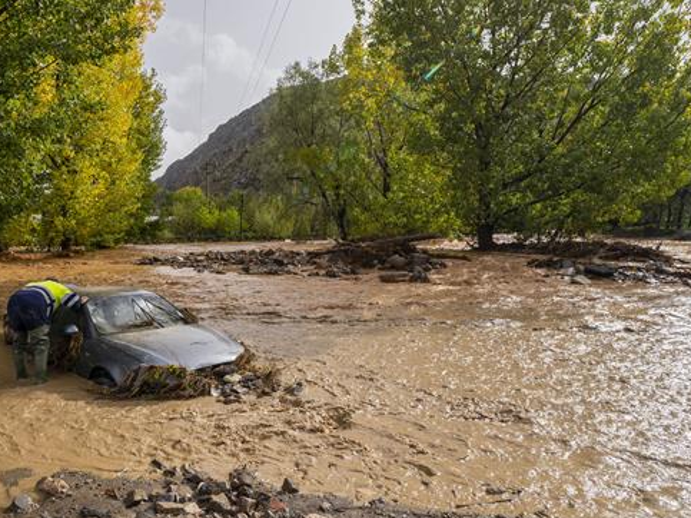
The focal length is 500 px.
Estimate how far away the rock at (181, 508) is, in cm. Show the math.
Opposite edges: (155, 508), (201, 509)
True span ≈ 30.5 cm
Apparent span = sqrt((201 - 155)^2 + (509 - 508)^2) = 46 px
Distance from the camera = focal length * true span / apparent span = 500 * 30.5 / 46 = 331.5 cm
